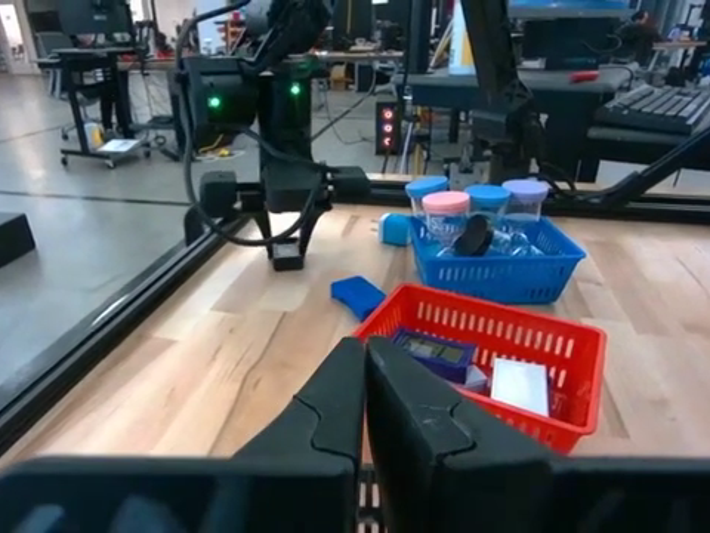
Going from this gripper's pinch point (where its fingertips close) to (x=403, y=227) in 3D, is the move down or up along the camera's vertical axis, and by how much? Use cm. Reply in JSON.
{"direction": "up", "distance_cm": 6.8}

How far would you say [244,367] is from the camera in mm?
387

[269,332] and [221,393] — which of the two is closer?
[221,393]

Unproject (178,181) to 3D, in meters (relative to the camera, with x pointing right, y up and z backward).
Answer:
(-1.403, 0.672, -3.699)

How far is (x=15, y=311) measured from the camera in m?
1.994

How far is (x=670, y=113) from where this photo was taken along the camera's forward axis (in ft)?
2.953

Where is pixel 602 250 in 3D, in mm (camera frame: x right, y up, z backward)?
(298, 19, -599)

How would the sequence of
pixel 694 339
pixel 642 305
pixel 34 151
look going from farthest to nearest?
pixel 34 151 > pixel 642 305 > pixel 694 339

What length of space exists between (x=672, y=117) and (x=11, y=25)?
20.688 feet

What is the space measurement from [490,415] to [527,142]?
665mm

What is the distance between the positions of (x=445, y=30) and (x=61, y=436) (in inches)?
44.80

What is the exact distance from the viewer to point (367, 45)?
5300 mm

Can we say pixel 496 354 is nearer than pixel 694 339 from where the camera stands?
Yes

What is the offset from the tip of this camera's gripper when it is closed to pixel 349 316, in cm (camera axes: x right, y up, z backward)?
(-0.8, -2.7, -35.0)

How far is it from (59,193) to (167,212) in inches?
41.71

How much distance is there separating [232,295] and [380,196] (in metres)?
0.331

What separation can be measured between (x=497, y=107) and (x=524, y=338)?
391 mm

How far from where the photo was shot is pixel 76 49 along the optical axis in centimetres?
366.1

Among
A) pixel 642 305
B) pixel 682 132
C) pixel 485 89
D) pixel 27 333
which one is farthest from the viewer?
pixel 27 333

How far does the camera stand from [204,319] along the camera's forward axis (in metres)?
0.451

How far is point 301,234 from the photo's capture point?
0.552 meters

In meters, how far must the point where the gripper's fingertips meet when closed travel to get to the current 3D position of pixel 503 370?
0.254

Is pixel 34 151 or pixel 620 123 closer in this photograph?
pixel 620 123

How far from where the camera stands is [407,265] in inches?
21.93

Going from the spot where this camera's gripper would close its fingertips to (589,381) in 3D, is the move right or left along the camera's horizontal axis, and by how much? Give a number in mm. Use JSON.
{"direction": "right", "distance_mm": 143}

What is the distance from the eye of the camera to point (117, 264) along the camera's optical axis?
2.404 m

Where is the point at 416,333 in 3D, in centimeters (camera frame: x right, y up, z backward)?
(4.7, -5.3, -38.0)
